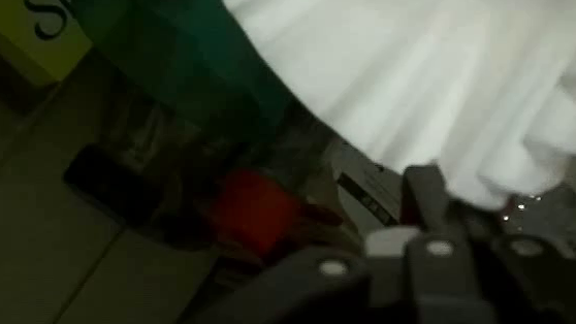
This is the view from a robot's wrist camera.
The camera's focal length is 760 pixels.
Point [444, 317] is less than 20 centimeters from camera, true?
yes

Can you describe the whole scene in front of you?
The view is dark and a bit blurry, with a bright white pleated or ruffled item filling the upper right. Below and to the left of it is a jumble of items, including something dark green, something red, a dark object and a yellow item with black lettering in the corner. Parts of a dark gripper with round metal fasteners show along the bottom.

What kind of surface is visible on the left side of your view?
It is a dim, plain surface with thin dark lines across it, like tiles or panels.

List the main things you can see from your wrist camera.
Pleated white item, dark green item, yellow item with lettering, red object, black object, gripper

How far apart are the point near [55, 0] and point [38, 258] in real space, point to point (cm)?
16.8 centimeters

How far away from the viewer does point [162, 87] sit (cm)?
29.3 centimeters

